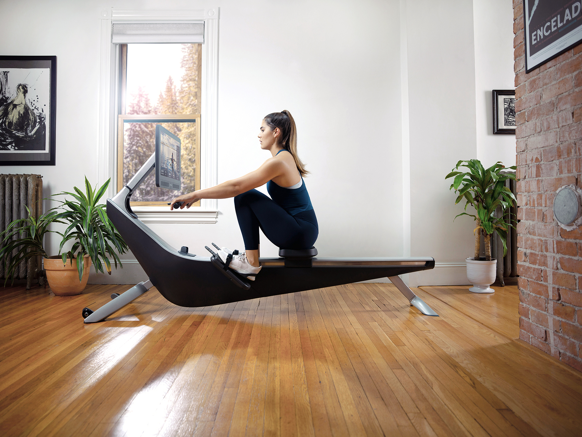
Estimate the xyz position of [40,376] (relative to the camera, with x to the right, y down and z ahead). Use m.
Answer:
(-0.94, 0.59, 1.21)

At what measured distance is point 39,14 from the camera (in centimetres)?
301

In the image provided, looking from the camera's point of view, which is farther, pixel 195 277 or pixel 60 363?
pixel 195 277

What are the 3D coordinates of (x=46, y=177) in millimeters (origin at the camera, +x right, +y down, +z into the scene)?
(-2256, -375, 2996)

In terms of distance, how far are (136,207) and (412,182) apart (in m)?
2.54

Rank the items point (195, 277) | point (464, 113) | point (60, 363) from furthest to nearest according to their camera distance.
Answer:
1. point (464, 113)
2. point (195, 277)
3. point (60, 363)

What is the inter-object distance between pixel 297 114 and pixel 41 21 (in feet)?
8.28

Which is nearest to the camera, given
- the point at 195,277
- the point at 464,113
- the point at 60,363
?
the point at 60,363

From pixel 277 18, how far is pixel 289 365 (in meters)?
2.97

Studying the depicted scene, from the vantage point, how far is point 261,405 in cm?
103

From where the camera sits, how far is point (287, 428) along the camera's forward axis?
914mm

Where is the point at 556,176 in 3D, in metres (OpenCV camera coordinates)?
(1.10, -0.17, 1.37)

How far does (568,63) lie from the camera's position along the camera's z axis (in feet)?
4.26

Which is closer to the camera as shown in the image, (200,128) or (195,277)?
(195,277)

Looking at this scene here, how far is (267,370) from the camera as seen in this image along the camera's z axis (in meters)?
1.29

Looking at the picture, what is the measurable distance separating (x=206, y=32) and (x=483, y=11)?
2.69 meters

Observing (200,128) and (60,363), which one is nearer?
(60,363)

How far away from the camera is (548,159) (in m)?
1.41

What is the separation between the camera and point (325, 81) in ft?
9.96

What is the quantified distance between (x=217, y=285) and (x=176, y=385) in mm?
735

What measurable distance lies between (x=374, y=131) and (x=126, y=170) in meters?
2.37

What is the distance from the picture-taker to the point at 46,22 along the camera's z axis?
301 cm

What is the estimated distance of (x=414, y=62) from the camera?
115 inches
